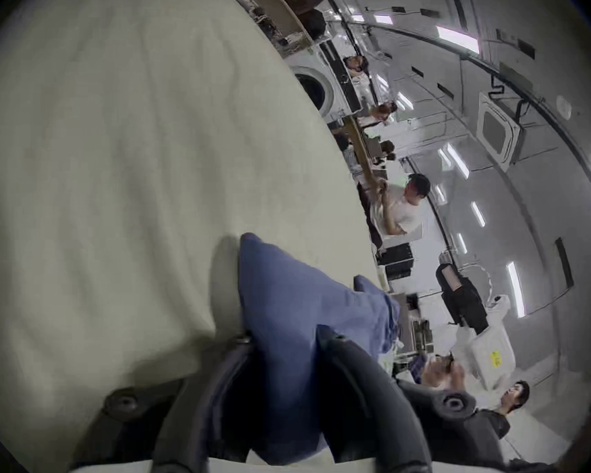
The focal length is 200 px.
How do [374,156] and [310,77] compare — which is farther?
[374,156]

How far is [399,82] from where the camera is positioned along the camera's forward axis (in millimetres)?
5670

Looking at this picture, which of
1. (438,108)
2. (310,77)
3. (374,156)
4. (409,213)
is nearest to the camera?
(310,77)

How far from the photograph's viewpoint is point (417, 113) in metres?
5.314

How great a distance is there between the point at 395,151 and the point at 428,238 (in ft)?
10.823

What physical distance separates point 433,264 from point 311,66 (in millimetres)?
7050

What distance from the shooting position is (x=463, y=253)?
5234 mm

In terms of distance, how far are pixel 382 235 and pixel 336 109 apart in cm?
113.8

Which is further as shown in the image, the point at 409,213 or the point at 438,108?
the point at 438,108

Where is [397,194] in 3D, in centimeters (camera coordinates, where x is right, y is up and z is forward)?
(95.6, 39.0, 167.1)

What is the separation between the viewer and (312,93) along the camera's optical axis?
111.7 centimetres

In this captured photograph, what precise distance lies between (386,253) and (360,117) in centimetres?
546.1

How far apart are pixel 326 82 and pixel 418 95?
293.72 inches

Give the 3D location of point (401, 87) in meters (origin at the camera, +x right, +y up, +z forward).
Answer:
(4.220, 5.870, 5.611)

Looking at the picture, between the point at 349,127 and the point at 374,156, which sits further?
the point at 374,156

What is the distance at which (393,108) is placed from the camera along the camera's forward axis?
194.8cm

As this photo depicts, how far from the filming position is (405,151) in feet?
19.463

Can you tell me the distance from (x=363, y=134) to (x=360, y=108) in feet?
0.859

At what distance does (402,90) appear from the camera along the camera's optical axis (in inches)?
220.51

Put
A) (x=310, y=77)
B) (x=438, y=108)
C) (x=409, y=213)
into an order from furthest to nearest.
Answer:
(x=438, y=108), (x=409, y=213), (x=310, y=77)

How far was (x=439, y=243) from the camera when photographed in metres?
5.942

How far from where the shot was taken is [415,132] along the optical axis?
5.334 metres

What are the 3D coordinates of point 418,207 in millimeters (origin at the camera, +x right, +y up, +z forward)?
(1114, 264, 1567)
